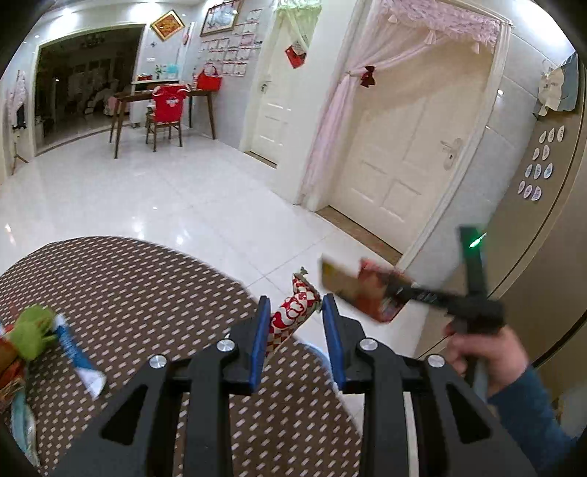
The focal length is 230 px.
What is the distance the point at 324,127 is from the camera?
4.842ft

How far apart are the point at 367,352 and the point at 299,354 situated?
141 millimetres

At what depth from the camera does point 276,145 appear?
2423mm

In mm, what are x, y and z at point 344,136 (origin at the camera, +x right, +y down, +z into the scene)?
(373, -756, 1540)

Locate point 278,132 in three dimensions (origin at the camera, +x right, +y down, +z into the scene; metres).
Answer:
(-0.163, -1.185, 2.333)

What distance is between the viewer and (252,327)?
0.09 metres

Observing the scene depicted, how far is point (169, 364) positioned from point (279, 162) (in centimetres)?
188.9

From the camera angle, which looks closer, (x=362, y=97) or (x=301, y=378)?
(x=301, y=378)

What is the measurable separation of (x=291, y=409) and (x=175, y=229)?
1.39 metres

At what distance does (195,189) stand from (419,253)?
1785 mm

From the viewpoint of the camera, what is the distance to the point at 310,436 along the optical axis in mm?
130

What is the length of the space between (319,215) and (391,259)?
68.5cm

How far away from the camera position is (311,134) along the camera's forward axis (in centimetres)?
153.3

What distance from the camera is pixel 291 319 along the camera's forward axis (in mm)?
118

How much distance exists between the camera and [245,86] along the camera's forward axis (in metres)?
2.23

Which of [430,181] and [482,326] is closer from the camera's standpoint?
[482,326]

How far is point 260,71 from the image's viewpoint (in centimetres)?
205.7

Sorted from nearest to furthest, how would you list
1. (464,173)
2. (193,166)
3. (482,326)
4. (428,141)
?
(482,326) < (464,173) < (428,141) < (193,166)

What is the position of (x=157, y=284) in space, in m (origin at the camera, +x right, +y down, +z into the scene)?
(-0.145, 0.048, 0.207)

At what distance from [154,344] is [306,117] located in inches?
66.05

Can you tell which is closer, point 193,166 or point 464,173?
point 464,173

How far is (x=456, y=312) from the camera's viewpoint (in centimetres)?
17.8

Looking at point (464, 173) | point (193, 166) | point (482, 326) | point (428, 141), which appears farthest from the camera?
point (193, 166)
